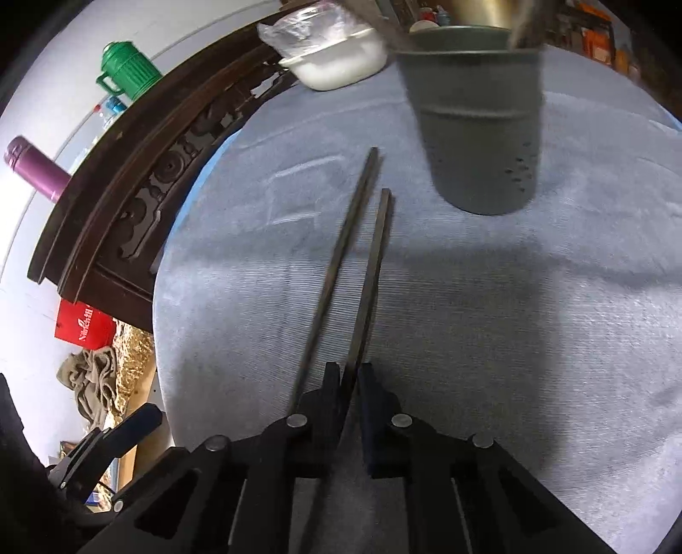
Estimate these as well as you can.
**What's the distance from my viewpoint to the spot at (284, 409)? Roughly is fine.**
Somewhere near 14 centimeters.

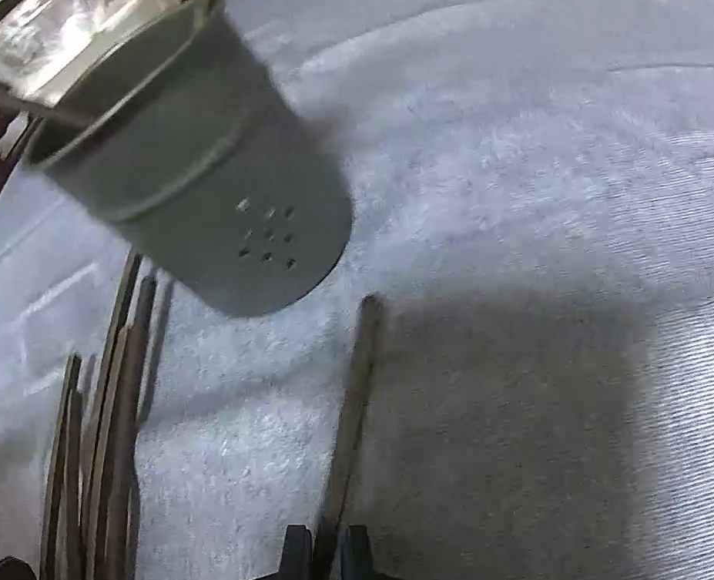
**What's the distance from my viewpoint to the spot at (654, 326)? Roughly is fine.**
Somewhere near 13 centimeters.

